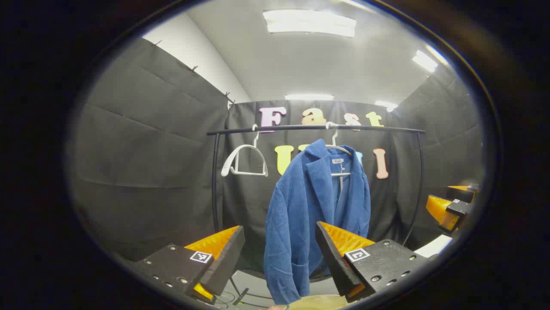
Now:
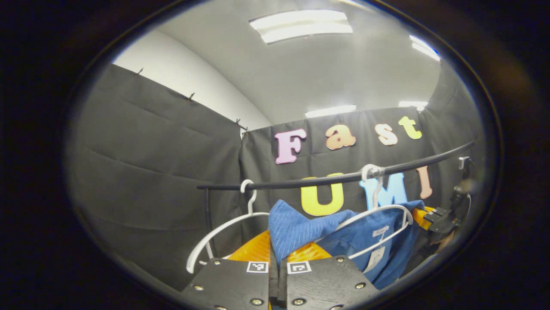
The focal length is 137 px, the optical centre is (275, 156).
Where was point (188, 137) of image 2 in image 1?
[186, 102]
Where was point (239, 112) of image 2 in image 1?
[227, 87]
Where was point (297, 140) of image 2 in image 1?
[278, 115]
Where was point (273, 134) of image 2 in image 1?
[258, 108]
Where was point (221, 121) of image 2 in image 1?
[214, 92]
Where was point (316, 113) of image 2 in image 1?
[296, 97]
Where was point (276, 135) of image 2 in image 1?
[261, 109]
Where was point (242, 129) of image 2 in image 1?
[229, 101]
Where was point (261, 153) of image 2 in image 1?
[246, 122]
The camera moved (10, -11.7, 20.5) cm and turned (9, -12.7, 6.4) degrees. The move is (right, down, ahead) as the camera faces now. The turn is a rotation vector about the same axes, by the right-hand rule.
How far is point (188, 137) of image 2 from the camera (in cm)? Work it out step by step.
Match in image 1: (186, 102)
Lens distortion: too large to triangulate
Estimated depth ≈ 88.0 cm
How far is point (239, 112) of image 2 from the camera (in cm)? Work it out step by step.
Match in image 1: (227, 87)
Lens distortion: too large to triangulate
Estimated depth ≈ 193.8 cm
